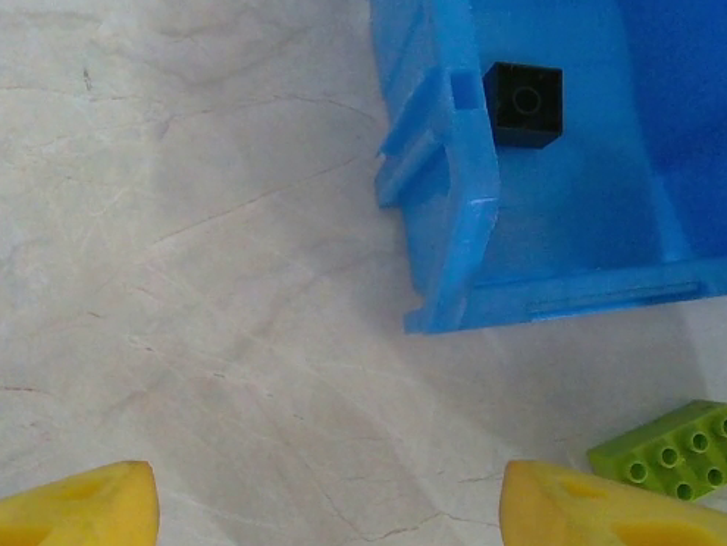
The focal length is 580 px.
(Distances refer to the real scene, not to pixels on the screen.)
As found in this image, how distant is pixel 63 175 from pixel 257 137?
0.290 ft

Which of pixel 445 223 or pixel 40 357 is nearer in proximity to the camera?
pixel 445 223

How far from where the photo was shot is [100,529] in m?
0.069

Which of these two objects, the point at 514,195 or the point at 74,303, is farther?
the point at 514,195

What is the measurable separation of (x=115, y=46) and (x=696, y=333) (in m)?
0.310

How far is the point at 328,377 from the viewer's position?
25.6cm

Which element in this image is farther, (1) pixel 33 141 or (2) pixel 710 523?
(1) pixel 33 141

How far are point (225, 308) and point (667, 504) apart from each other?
204mm

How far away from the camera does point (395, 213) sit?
0.272 m

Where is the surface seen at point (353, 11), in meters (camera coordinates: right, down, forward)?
(-0.005, -0.128, 0.282)

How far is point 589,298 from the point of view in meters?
0.225

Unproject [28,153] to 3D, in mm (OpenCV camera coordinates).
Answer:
(-149, -53, 246)

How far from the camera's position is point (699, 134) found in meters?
0.270

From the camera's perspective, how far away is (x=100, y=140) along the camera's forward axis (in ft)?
0.828

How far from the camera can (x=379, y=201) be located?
0.873 feet

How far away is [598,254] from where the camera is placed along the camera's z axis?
0.284 meters

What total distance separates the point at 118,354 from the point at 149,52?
0.459ft

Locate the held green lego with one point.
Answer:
(677, 449)
